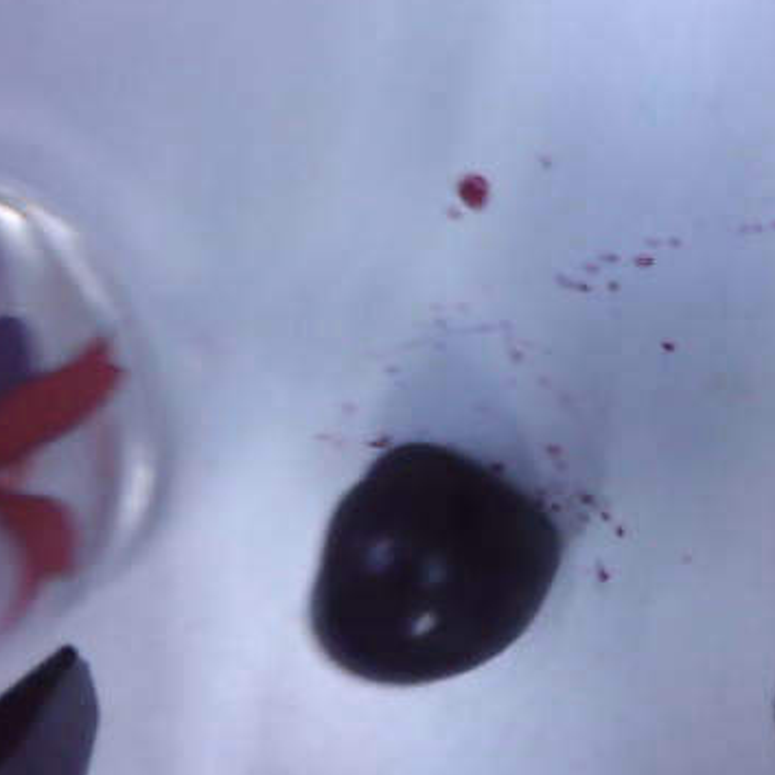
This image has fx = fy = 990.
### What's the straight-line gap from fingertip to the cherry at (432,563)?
about 1.4 cm

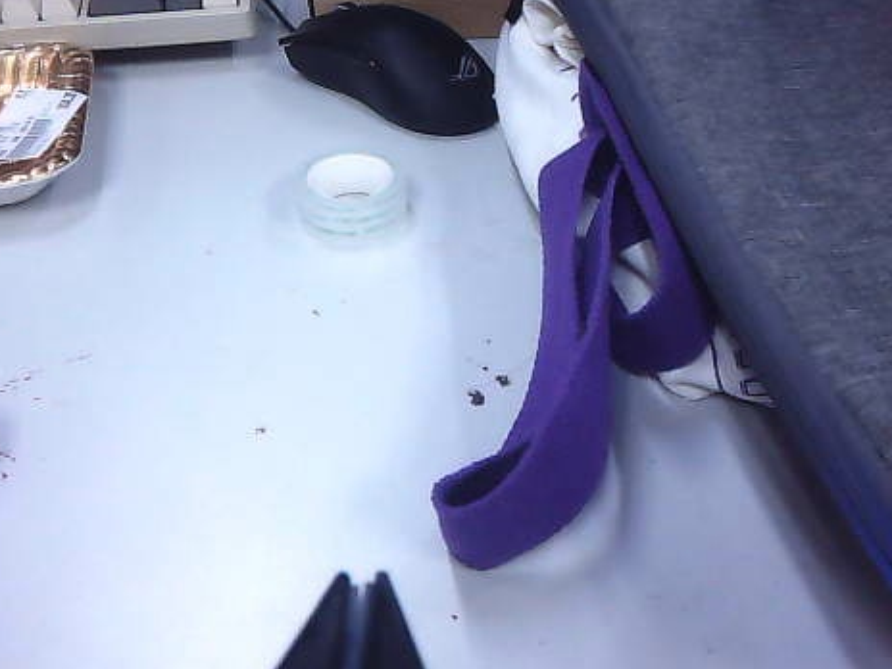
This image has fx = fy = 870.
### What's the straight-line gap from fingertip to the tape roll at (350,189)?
about 27.7 cm

